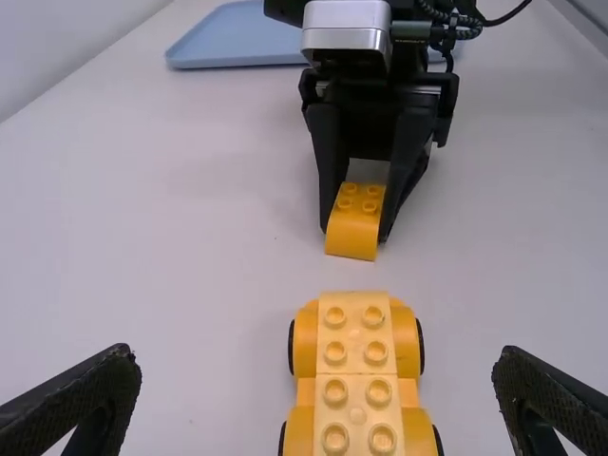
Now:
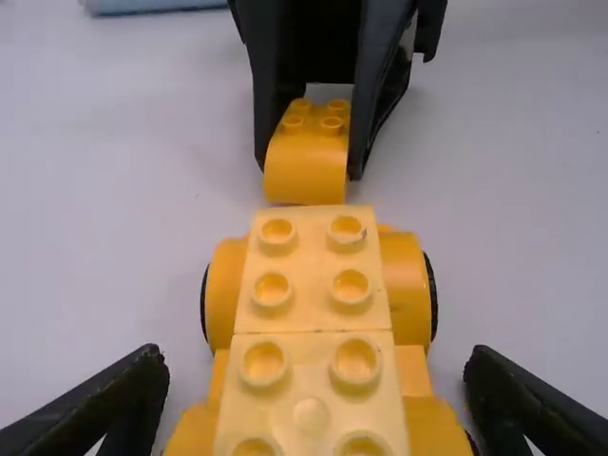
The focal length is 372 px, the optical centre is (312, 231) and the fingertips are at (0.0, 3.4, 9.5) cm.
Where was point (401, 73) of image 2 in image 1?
[421, 164]
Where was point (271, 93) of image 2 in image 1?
[331, 187]
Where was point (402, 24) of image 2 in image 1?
[421, 146]
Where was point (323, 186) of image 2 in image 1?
[362, 247]
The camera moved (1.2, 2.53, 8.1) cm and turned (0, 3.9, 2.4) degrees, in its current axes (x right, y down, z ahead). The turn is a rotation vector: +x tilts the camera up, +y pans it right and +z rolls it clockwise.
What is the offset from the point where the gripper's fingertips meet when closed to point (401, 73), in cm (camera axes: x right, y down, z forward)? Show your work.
Match in image 1: (421, 164)
Lens distortion: small
Corrected for the turn = (421, 164) rotated by (0, -3.9, -2.4) degrees = (391, 161)
Parallax in y = 161 - 73 = 88 px
Pixels from centre = 161 - 231 = -70 px
Depth = (focal length × move down - pixels from centre × move ahead) / parallax = (372 × 2.53 - (-70) × 8.1) / 88 = (941.16 - (-567)) / 88 = 1508.16 / 88 = 17.1 cm
Right of the camera = (x - centre x) × depth / focal length = (401 - 312) × 17.1 / 372 = 4.1 cm
Down from the camera = (y - centre y) × depth / focal length = (73 - 231) × 17.1 / 372 = -7.3 cm
Offset = (right, down, depth) - fingertips = (4.1, -7.3, 17.1) - (0.0, 3.4, 9.5) = (4.1, -10.7, 7.6) cm
Between the fingers? no
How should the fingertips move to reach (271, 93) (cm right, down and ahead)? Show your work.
Match in image 1: (331, 187)
Lens distortion: small
Corrected for the turn = (331, 187) rotated by (0, -3.9, -2.4) degrees = (304, 187)
Parallax in y = 187 - 93 = 94 px
Pixels from centre = 187 - 231 = -44 px
Depth = (focal length × move down - pixels from centre × move ahead) / parallax = (372 × 2.53 - (-44) × 8.1) / 94 = (941.16 - (-356.4)) / 94 = 1297.56 / 94 = 13.8 cm
Right of the camera = (x - centre x) × depth / focal length = (271 - 312) × 13.8 / 372 = -1.5 cm
Down from the camera = (y - centre y) × depth / focal length = (93 - 231) × 13.8 / 372 = -5.1 cm
Offset = (right, down, depth) - fingertips = (-1.5, -5.1, 13.8) - (0.0, 3.4, 9.5) = (-1.5, -8.5, 4.3) cm
Between the fingers? no
